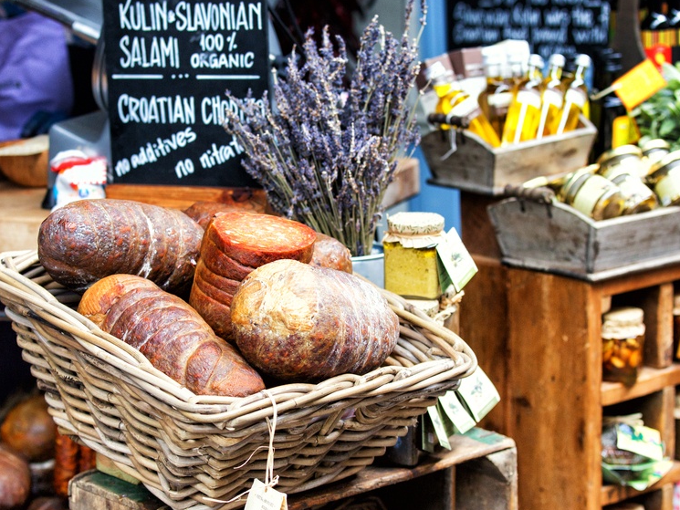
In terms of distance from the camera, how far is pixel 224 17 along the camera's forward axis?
1718 mm

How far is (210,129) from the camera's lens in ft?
5.82

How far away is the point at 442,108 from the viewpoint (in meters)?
2.08

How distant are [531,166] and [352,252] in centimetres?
58

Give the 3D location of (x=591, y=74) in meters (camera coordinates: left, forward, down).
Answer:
(-0.87, 3.25, -0.63)

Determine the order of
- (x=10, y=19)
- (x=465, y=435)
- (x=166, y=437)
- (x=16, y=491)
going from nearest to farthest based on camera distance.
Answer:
(x=166, y=437) < (x=465, y=435) < (x=16, y=491) < (x=10, y=19)

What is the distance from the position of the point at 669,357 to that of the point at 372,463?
3.04 ft

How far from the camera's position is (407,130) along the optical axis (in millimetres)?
1628

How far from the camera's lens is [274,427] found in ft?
3.45

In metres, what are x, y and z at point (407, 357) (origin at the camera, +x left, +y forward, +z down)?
(-0.10, 1.34, 0.15)

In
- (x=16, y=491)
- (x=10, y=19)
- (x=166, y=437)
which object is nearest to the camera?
(x=166, y=437)

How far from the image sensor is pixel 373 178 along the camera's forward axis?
5.16 feet

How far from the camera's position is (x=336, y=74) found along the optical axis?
1563 mm

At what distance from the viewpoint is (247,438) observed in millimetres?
1058

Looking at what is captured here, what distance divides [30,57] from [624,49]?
2.00m

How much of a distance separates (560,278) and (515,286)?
125 millimetres

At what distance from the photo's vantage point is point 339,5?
12.2ft

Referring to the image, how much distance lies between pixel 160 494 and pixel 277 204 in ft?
1.97

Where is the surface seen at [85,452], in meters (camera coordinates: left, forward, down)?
(0.58, 2.14, 0.45)

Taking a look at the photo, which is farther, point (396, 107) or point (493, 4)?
point (493, 4)

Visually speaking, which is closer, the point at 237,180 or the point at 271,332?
the point at 271,332

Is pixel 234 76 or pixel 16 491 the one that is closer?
pixel 234 76

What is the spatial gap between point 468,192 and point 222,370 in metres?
1.14
